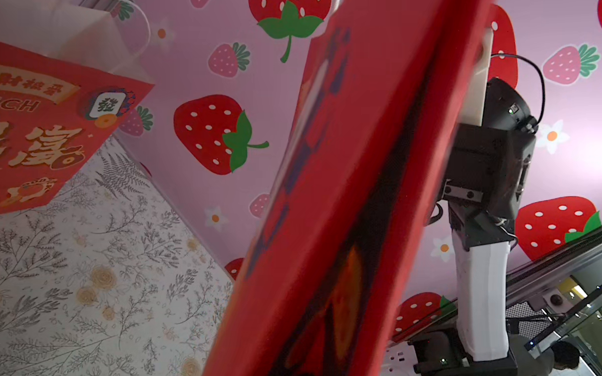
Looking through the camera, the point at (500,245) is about 15 in away.
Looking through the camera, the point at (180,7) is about 28 in away.
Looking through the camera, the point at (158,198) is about 30 in away.
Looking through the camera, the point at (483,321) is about 17 in away.
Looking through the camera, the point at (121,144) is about 32 in away.
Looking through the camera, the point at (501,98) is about 14 in away.
